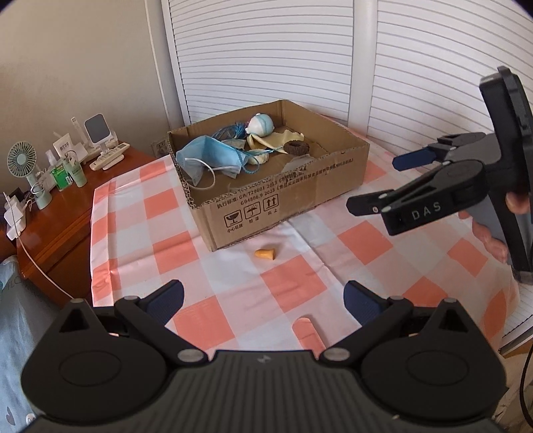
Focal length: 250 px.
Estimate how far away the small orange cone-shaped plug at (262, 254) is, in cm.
31.0
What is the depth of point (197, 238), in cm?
32.2
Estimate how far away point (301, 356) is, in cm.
5.9
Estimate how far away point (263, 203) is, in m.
0.286
